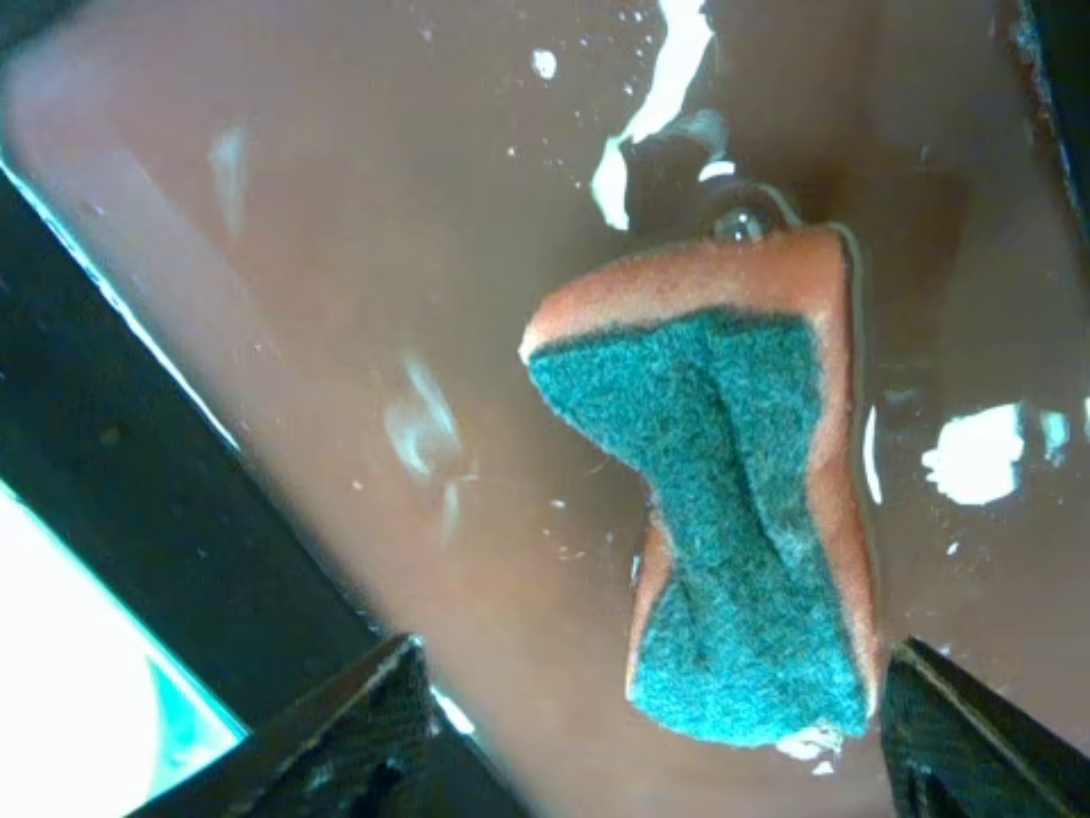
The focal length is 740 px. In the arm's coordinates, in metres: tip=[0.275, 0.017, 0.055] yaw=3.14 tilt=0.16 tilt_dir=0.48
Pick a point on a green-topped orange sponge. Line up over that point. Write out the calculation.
Green-topped orange sponge: pixel (725, 512)
Spot straight below the gripper: (672, 560)
Offset right in the picture: about 0.008 m
Offset up in the picture: about 0.010 m
Picture right, in the arm's axes = (cos(yaw), sin(yaw)) = (cos(3.14), sin(3.14)) = (-1.000, 0.002)
Picture up, in the arm's axes = (-sin(yaw), cos(yaw)) = (-0.002, -1.000)
Move = offset right * picture right + offset up * picture up = 0.008 * (-1.000, 0.002) + 0.010 * (-0.002, -1.000) = (-0.008, -0.010) m
Goal = tip + move = (0.275, 0.017) + (-0.008, -0.010) = (0.267, 0.007) m
Length of the move = sqrt((-0.008)^2 + (-0.010)^2) = 0.013 m
Lined up before the move (within 0.02 m)? 0.013 < 0.02, so yes
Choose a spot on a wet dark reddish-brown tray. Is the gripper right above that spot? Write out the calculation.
Wet dark reddish-brown tray: pixel (387, 271)
Spot straight below the gripper: (672, 560)
Offset right in the picture: about -0.060 m
Offset up in the picture: about 0.030 m
Picture right, in the arm's axes = (cos(yaw), sin(yaw)) = (cos(3.14), sin(3.14)) = (-1.000, 0.002)
Picture up, in the arm's axes = (-sin(yaw), cos(yaw)) = (-0.002, -1.000)
Move = offset right * picture right + offset up * picture up = -0.060 * (-1.000, 0.002) + 0.030 * (-0.002, -1.000) = (0.060, -0.030) m
Goal = tip + move = (0.275, 0.017) + (0.060, -0.030) = (0.335, -0.013) m
Length of the move = sqrt(0.060^2 + (-0.030)^2) = 0.067 m
Lined up (within 0.02 m)? 0.067 >= 0.02, so no
